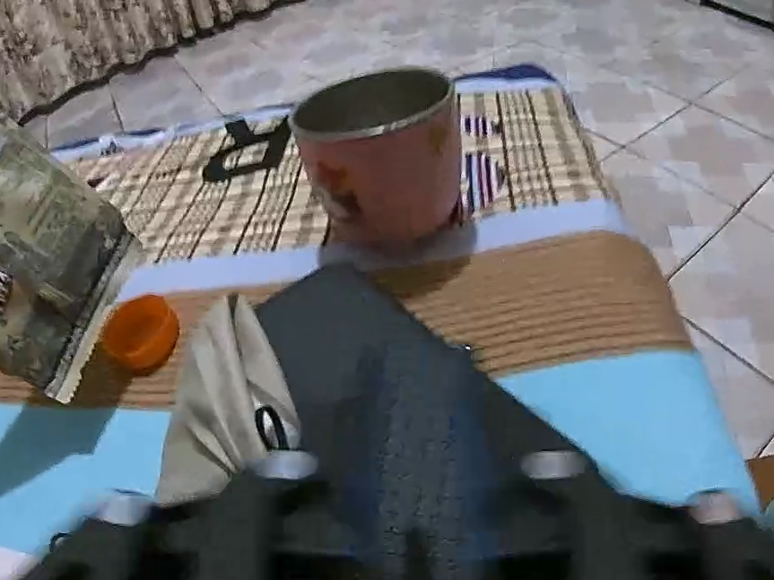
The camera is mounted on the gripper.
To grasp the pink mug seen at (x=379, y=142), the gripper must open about 69 mm.
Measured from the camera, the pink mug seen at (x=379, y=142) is 224 mm away.
